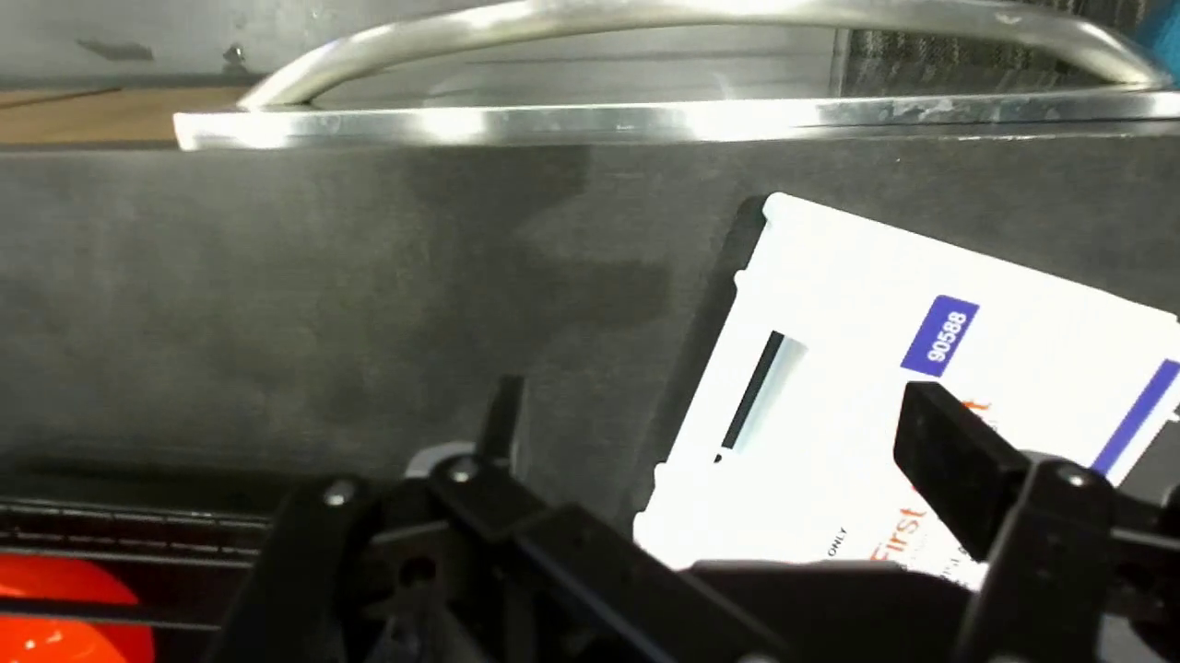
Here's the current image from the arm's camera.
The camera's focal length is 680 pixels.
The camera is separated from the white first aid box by 32.9 centimetres.
